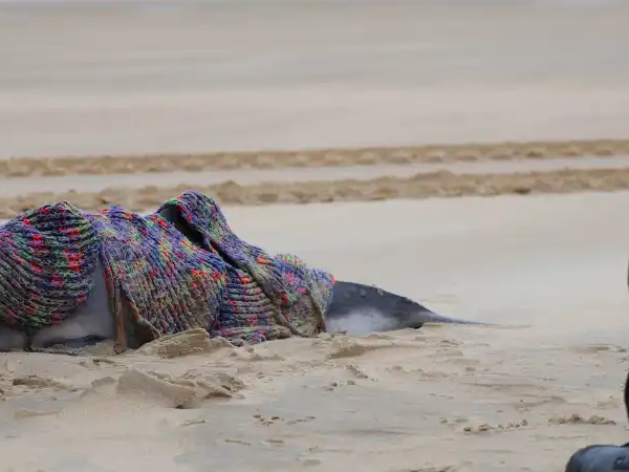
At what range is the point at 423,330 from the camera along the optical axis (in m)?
8.14

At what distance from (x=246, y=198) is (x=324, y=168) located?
1.80m

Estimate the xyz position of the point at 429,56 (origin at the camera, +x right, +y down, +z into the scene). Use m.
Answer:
(0.91, -1.43, 24.10)

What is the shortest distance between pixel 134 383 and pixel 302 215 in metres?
5.86

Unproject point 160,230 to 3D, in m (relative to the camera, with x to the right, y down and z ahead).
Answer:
(-0.40, -0.01, 7.86)

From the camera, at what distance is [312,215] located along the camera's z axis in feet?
40.2

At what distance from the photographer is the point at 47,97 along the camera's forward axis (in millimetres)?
19992

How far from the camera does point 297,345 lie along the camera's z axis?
762 centimetres

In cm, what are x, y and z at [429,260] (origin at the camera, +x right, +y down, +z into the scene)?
(40, 9, 1055)

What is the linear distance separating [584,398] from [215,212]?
1899 millimetres

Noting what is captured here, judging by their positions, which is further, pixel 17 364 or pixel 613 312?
pixel 613 312

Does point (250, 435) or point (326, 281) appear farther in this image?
point (326, 281)

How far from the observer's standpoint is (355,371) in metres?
7.04

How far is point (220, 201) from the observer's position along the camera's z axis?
42.1 ft

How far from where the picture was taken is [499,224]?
11702mm

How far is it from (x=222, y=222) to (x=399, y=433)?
240 cm

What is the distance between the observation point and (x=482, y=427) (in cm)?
593

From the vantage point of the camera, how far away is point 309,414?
20.3ft

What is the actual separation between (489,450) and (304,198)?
747 cm

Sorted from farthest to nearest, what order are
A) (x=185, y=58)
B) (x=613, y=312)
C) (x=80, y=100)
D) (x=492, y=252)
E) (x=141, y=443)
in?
(x=185, y=58) → (x=80, y=100) → (x=492, y=252) → (x=613, y=312) → (x=141, y=443)

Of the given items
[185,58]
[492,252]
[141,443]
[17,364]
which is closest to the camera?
[141,443]

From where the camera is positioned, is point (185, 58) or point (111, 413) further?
point (185, 58)

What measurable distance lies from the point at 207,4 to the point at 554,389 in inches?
1049
